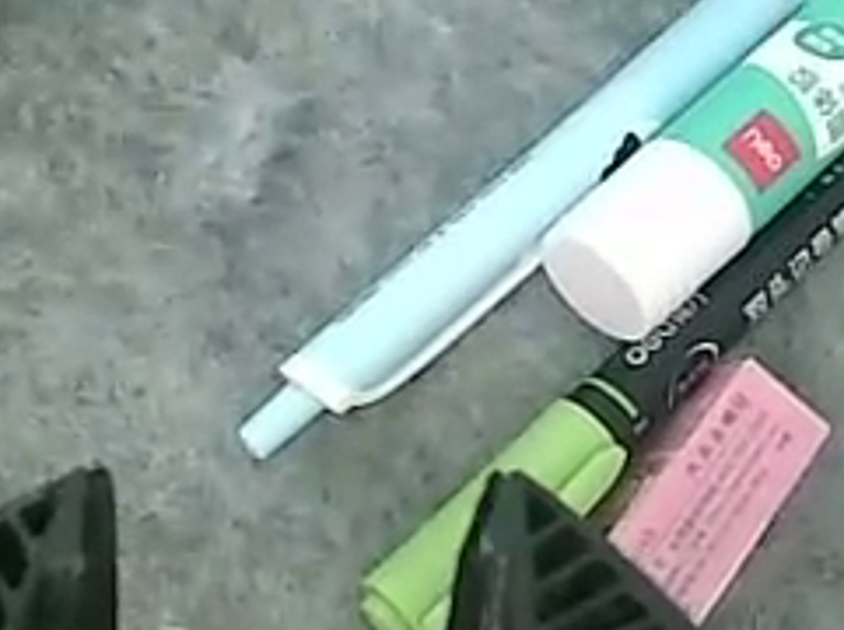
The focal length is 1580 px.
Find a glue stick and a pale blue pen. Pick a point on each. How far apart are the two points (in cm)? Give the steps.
Glue stick: pixel (751, 145), depth ≈ 21.6 cm
Pale blue pen: pixel (453, 278), depth ≈ 21.6 cm
Gap in the image plane ≈ 4.4 cm
Depth gap = 21.6 − 21.6 = 0.0 cm
Distance = √(gap in the image plane² + depth gap²) = √(4.4² + 0.0²) = 4.4 cm
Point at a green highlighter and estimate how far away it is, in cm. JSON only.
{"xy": [579, 446], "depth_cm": 21.0}
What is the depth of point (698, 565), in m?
0.206
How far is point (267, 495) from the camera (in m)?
0.213
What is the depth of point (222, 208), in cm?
22.1
